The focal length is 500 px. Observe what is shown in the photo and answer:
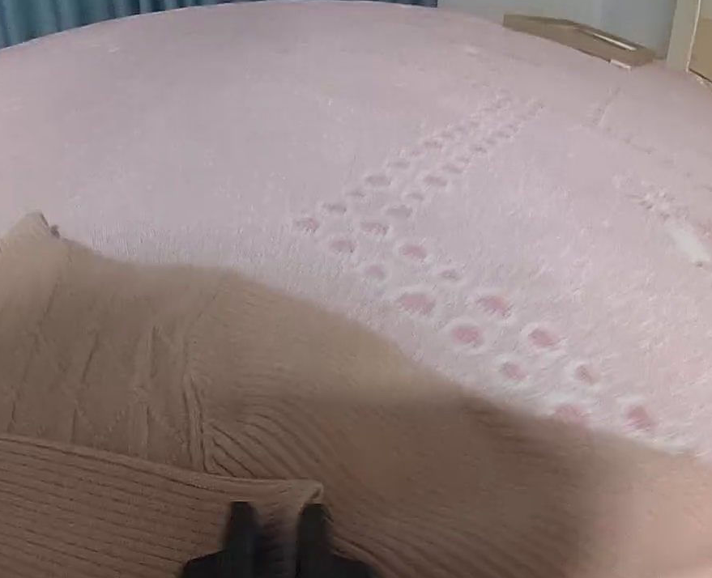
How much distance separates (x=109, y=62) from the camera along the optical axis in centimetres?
58.9

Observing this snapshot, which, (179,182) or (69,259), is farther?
(179,182)

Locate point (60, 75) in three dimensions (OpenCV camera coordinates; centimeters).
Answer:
(-38.5, -32.1, 56.3)

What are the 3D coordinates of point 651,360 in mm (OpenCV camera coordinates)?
(132, 24, 192)

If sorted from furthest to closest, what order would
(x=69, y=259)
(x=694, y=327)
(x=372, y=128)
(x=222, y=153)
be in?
1. (x=372, y=128)
2. (x=222, y=153)
3. (x=694, y=327)
4. (x=69, y=259)

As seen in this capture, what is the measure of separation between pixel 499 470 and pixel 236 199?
0.19m

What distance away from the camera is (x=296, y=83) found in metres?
0.45

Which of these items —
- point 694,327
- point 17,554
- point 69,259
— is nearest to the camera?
point 17,554

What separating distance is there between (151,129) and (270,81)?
14.9cm

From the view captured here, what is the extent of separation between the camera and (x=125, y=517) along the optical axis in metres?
0.11

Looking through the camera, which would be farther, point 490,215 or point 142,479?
point 490,215

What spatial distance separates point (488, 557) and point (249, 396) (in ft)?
0.28

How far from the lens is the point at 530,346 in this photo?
190 mm

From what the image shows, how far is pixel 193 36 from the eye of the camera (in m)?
0.70

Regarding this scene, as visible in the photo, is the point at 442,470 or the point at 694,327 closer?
the point at 442,470

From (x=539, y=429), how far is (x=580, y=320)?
0.256ft

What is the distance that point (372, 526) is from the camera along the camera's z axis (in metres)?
0.12

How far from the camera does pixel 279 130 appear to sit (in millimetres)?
346

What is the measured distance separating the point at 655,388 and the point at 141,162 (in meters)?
0.32

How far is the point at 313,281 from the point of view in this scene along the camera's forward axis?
8.24 inches

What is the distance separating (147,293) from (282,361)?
0.07 meters

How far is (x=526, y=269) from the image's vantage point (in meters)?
0.23

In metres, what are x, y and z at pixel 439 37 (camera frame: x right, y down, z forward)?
(0.149, -0.421, 0.748)
